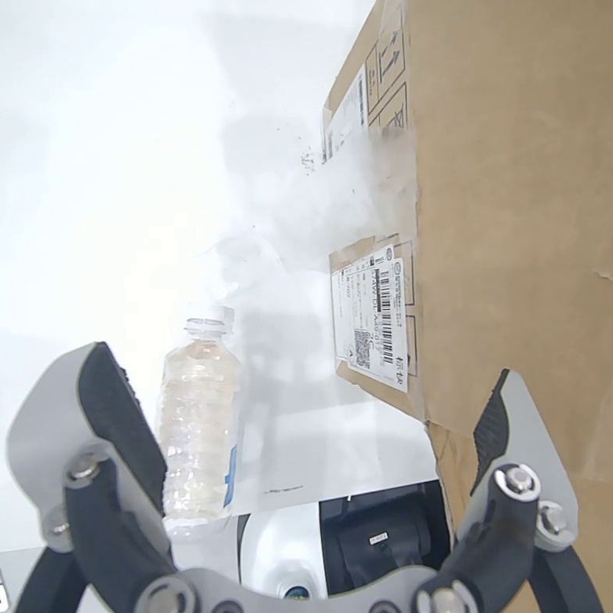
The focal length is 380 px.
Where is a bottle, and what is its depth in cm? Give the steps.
Position in the image: (197, 436)
Endpoints: (160, 422), (237, 426)
Span in the image = sqrt((237 - 160)^2 + (426 - 422)^2) = 77 px
Actual span: about 6.1 cm
Depth = focal length * actual span / span in the image = 380 * 6.1 / 77 = 30.1 cm
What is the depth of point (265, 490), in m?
0.35
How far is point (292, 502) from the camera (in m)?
0.36
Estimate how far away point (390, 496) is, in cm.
79.8
